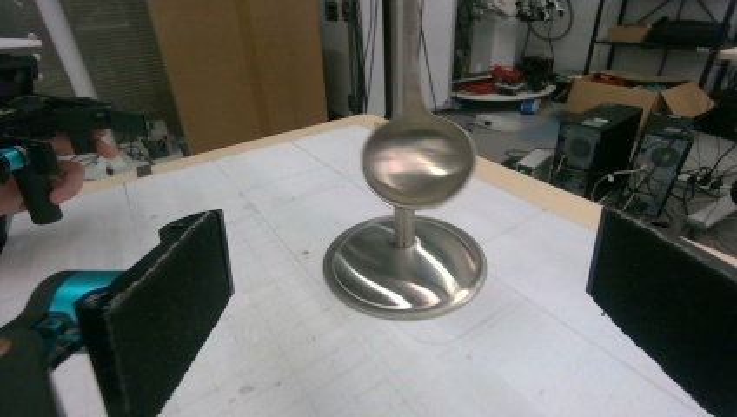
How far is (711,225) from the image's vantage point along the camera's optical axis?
1.36 meters

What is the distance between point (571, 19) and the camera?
2.91 meters

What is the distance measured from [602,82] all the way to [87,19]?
9.987 ft

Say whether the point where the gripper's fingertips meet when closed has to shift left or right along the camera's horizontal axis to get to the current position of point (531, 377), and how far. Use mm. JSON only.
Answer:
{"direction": "right", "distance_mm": 93}

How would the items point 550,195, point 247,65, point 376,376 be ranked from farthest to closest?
1. point 247,65
2. point 550,195
3. point 376,376

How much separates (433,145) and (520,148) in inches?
84.95

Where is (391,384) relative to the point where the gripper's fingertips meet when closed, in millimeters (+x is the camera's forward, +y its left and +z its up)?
(125, -6, -105)

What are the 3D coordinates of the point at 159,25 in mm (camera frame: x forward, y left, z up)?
(1559, 870, 761)

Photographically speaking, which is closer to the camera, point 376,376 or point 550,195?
point 376,376

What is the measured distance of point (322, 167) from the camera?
1.760 feet

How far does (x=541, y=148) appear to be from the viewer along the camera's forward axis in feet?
7.27

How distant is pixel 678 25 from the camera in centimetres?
232.6

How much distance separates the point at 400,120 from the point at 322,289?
0.15 m

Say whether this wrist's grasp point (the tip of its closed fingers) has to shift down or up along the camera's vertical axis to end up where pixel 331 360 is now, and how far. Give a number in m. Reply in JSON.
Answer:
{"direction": "down", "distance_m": 0.097}

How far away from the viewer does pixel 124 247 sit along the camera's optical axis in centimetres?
39.1

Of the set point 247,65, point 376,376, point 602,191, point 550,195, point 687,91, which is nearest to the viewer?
point 376,376

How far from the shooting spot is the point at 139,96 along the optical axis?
2291 millimetres

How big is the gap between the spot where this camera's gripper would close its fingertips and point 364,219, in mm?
300

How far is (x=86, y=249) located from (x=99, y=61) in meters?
2.30

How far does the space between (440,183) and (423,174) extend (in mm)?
14

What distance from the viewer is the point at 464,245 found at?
0.35 m

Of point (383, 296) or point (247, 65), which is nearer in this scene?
point (383, 296)

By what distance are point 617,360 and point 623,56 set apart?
3277mm

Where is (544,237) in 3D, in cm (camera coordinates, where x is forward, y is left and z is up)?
(36.3, -17.0, -2.8)

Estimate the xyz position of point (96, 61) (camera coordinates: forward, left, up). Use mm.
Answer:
(2120, 1537, 828)

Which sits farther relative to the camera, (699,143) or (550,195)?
(699,143)

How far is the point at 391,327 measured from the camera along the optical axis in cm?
27.8
